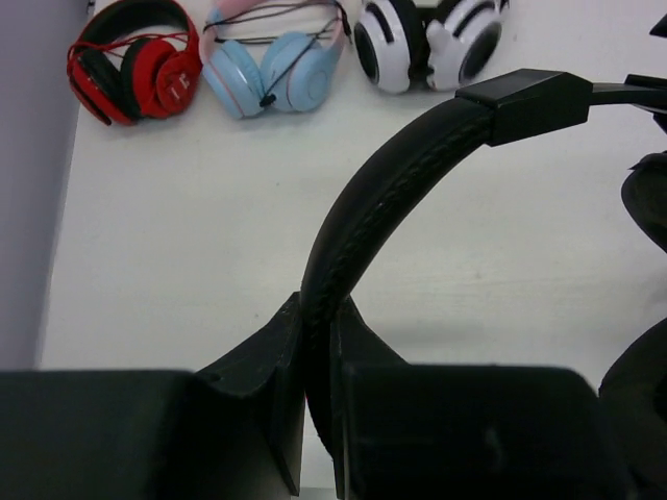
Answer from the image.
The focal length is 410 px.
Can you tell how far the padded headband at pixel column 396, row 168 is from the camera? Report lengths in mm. 103 mm
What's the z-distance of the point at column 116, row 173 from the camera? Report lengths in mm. 509 mm
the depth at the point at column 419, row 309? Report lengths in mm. 420 mm
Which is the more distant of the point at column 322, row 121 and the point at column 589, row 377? the point at column 322, row 121
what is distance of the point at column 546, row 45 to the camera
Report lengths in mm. 461 mm
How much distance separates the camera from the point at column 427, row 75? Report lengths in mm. 419 mm
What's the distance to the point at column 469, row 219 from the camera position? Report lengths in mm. 432 mm
